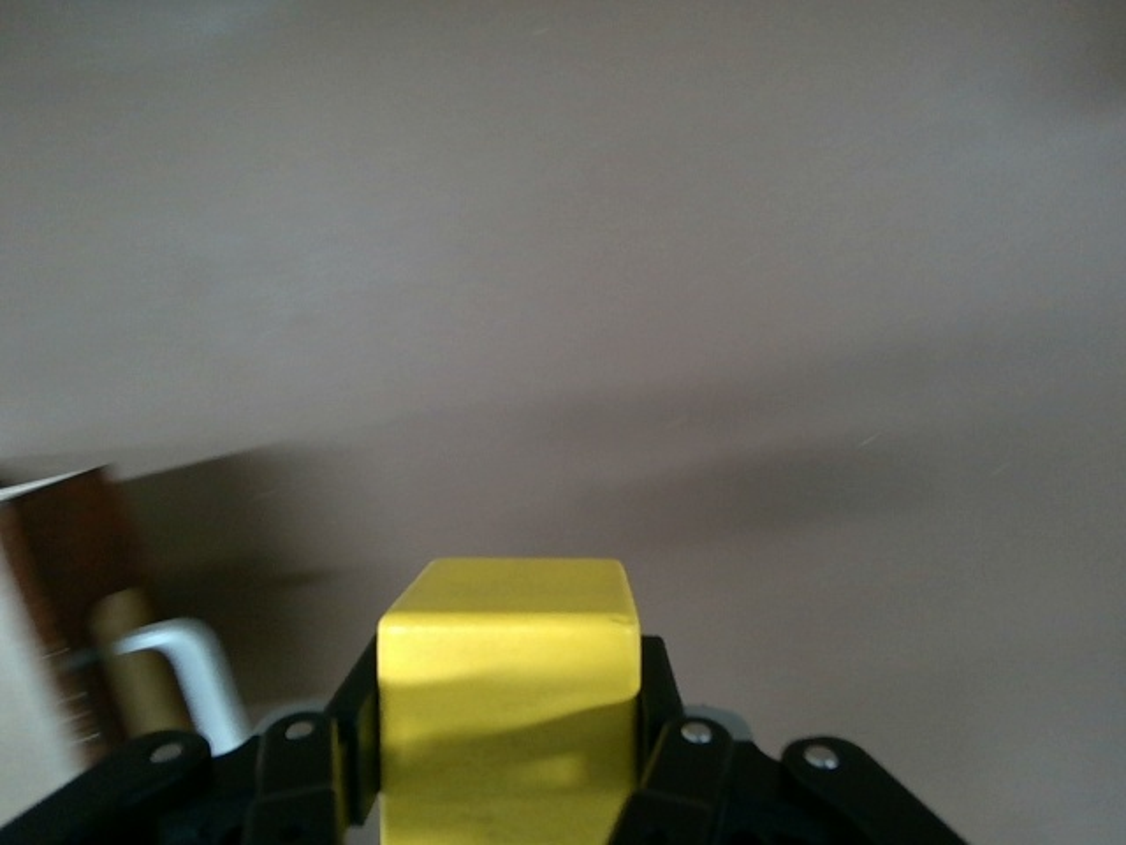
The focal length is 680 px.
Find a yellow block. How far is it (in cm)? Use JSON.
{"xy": [511, 659], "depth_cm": 12.6}
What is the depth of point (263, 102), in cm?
41.3
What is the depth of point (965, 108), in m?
0.418
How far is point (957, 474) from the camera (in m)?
0.458
